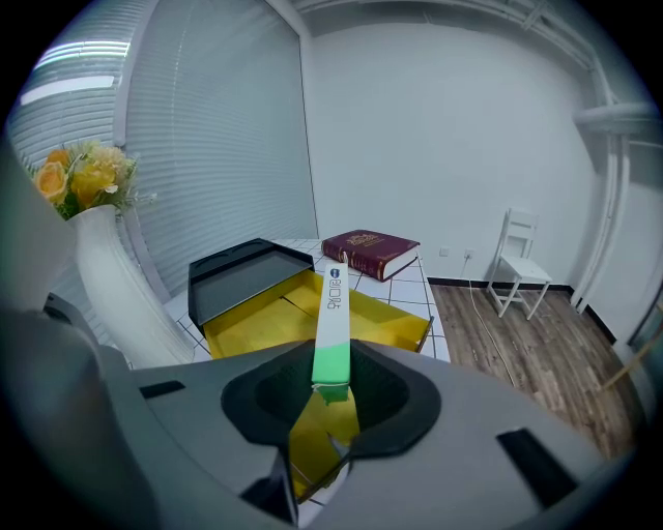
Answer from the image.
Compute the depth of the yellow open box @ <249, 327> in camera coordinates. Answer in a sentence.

The camera sees the yellow open box @ <249, 327> at a depth of 22.1 cm.

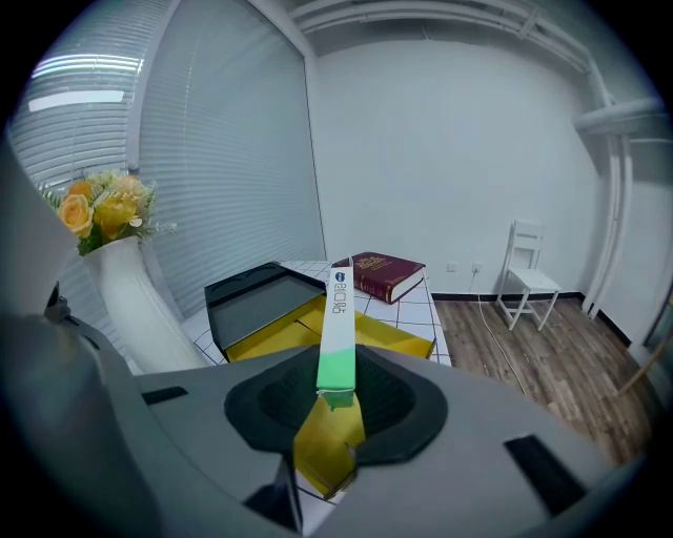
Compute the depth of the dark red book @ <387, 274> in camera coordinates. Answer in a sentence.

The camera sees the dark red book @ <387, 274> at a depth of 37.1 cm.

